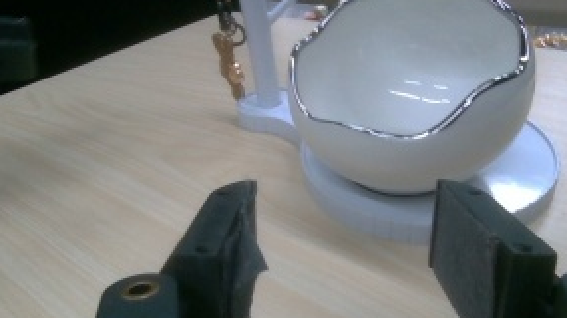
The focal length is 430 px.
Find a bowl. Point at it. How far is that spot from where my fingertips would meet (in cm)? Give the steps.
Where the fingertips would meet: pixel (339, 209), depth ≈ 11.2 cm
Bowl: pixel (412, 64), depth ≈ 28.5 cm
Forward = object depth − fingertip depth = 28.5 − 11.2 = 17.3 cm
Right of the fingertips ≈ 6.2 cm
Down from the fingertips ≈ -8.6 cm
Distance = √(forward² + right² + down²) = √(17.3² + 6.2² + (-8.6)²) = 20.3 cm
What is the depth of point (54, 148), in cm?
37.6
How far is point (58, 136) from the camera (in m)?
0.39
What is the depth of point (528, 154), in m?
0.29
